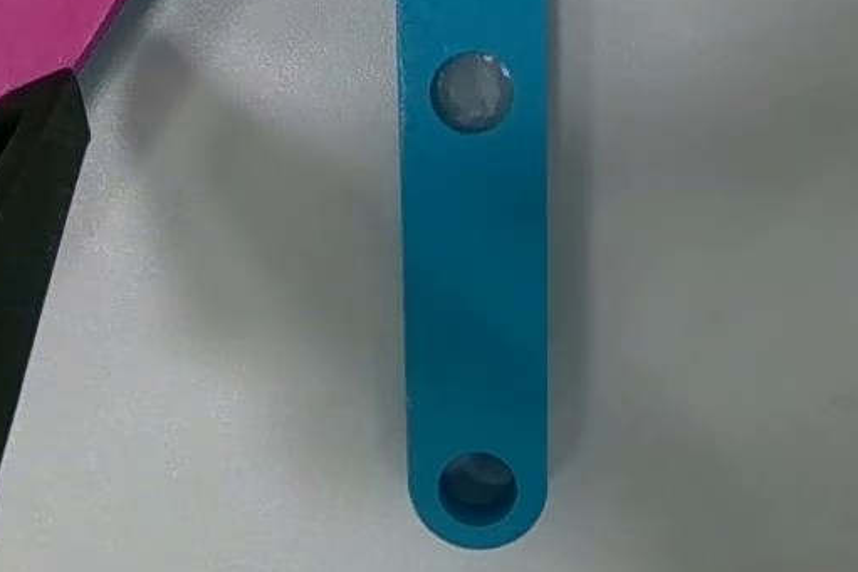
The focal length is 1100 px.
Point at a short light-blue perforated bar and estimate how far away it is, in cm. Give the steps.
Pixel: (470, 88)
Edge pixels: (399, 63), (548, 60)
Size in pixels = √((548 - 399)² + (63 - 60)²) = 149 px
True size ≈ 1.8 cm
Distance from the camera = focal length × true size / size in pixels = 1100 × 1.8 / 149 = 13.3 cm
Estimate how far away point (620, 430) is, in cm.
14.4
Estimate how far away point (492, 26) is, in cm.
12.9
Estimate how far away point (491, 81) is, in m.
0.13
